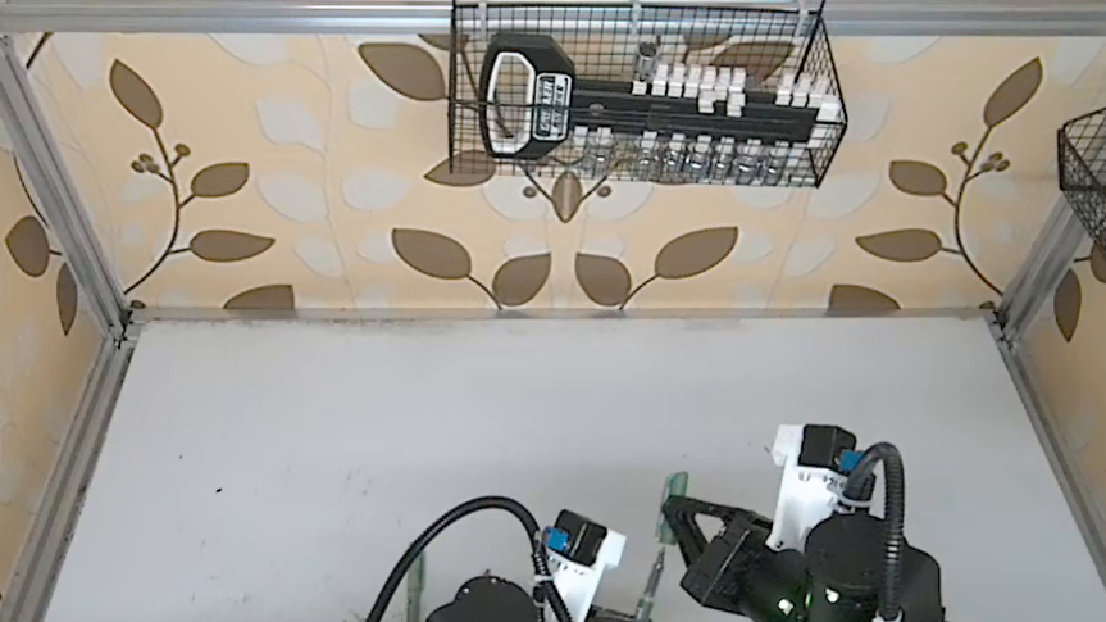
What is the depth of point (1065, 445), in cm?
115.8
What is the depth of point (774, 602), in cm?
61.4
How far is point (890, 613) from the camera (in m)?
0.506
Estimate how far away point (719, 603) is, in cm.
63.8
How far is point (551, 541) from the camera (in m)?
0.661
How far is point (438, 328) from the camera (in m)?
1.220
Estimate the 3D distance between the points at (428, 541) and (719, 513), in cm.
22.2
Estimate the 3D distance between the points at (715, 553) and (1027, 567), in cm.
52.4
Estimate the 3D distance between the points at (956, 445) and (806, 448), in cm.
54.9
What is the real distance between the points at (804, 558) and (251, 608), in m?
0.627
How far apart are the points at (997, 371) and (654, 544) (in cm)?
68.4
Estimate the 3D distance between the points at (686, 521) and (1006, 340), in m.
0.748
